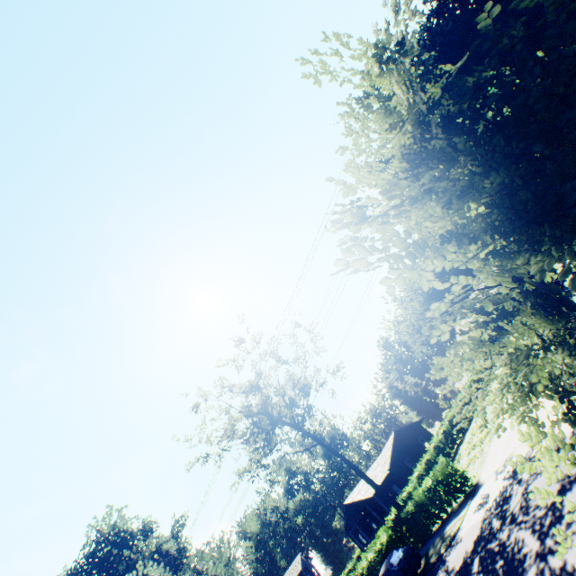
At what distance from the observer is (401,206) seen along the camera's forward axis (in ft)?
4.60

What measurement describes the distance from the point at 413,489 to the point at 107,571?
3699 centimetres

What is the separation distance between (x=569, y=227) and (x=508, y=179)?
371 millimetres

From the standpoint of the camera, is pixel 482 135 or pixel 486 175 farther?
pixel 486 175

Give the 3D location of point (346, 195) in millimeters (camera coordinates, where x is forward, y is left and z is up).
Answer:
(1647, -332, 528)

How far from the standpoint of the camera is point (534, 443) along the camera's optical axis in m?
1.56

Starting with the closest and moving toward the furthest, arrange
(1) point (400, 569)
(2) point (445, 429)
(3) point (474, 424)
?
(1) point (400, 569), (3) point (474, 424), (2) point (445, 429)

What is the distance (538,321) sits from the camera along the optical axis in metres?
1.64

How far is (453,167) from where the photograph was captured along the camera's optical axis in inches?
74.8

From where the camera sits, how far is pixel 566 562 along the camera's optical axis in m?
6.73

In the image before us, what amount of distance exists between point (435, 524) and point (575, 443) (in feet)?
80.8

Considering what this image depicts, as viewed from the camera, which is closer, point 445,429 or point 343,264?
point 343,264

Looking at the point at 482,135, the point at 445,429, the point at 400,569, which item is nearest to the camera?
the point at 482,135

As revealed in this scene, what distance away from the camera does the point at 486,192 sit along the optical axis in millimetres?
1449

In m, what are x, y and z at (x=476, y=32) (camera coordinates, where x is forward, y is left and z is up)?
(31.47, -20.60, 27.88)

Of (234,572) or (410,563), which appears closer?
(410,563)

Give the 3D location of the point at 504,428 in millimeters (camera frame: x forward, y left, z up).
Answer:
(1281, -963, -627)

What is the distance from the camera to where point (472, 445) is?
25.4 metres

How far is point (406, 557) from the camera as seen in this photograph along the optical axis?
16891 millimetres

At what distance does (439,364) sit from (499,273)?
0.65 metres

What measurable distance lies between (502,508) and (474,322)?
609 inches

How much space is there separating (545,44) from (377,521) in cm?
5527

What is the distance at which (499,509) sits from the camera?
11945 millimetres
